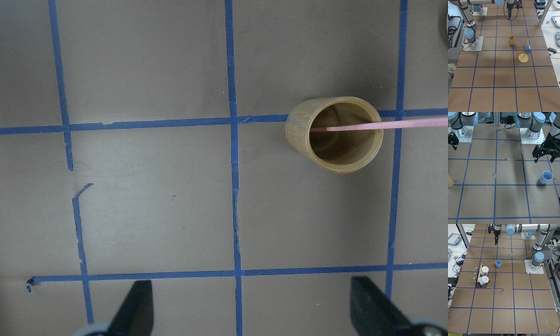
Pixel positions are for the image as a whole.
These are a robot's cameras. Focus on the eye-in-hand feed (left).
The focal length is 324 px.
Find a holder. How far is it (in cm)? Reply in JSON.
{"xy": [299, 131], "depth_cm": 37.6}
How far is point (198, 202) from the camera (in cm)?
49.5
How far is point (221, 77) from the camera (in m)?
0.46
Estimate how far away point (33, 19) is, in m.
0.45
